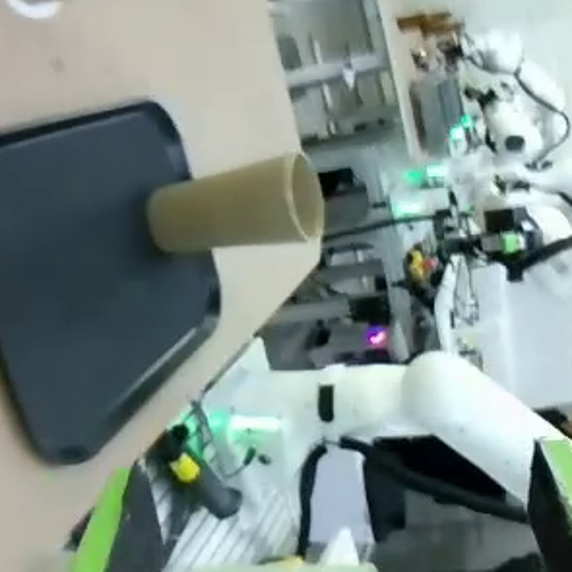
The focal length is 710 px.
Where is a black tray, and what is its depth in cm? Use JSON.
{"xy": [92, 315], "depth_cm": 58.1}
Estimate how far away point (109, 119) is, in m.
0.654
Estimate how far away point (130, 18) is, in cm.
71.6
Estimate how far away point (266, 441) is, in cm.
102.9
